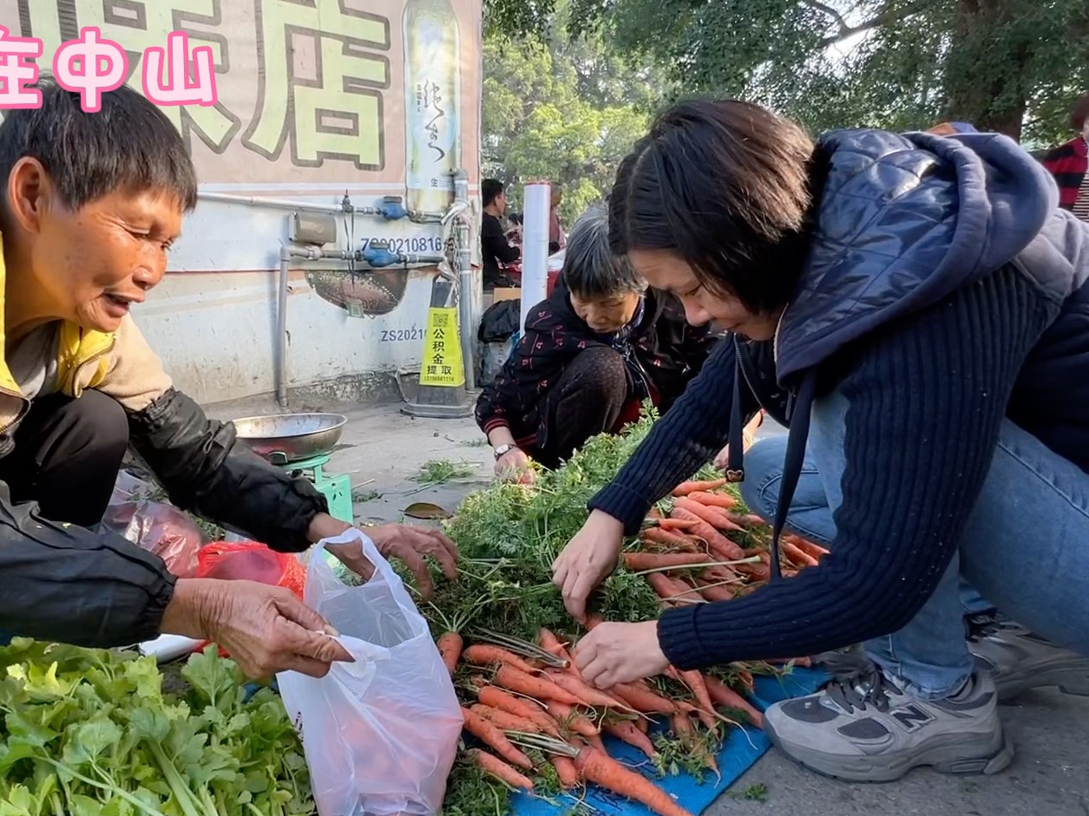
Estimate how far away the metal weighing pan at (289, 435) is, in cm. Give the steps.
Opposite edges: (235, 432), (346, 420)
Actual size ≈ 37.2 cm
Size in pixels = √((346 - 235)² + (432 - 420)²) = 112 px
Focal length ≈ 900 px
Depth = focal length × actual size / size in pixels = 900 × 37.2 / 112 = 298.9 cm
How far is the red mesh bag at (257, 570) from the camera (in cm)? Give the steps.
Opposite edges: (198, 553), (305, 576)
Actual size ≈ 31.2 cm
Size in pixels = √((305 - 198)² + (576 - 553)²) = 109 px
Depth = focal length × actual size / size in pixels = 900 × 31.2 / 109 = 257.6 cm
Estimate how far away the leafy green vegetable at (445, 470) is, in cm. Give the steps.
Opposite edges: (418, 471), (474, 471)
Actual size ≈ 27.8 cm
Size in pixels = 474 - 418 = 56 px
Depth = focal length × actual size / size in pixels = 900 × 27.8 / 56 = 446.8 cm
